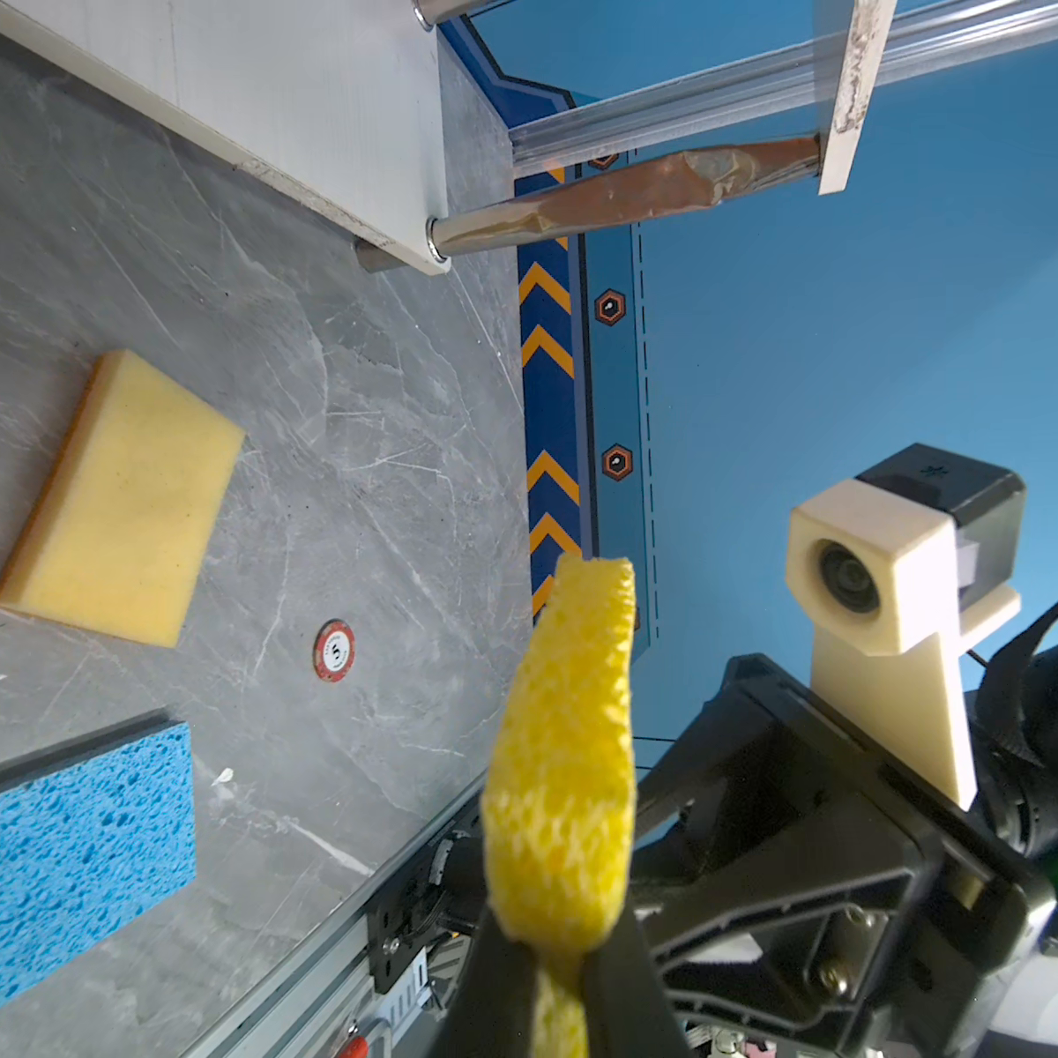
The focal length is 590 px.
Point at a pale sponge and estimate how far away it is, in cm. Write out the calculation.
Location: (106, 560)
Opposite edges: (80, 627), (188, 391)
Span in the image = sqrt((188 - 80)**2 + (627 - 391)**2) = 260 px
Real span ~ 11.3 cm
Depth = focal length * real span / span in the image = 590 * 11.3 / 260 = 25.6 cm
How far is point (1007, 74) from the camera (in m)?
0.645
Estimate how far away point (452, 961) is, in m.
0.544
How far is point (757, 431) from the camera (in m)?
0.746
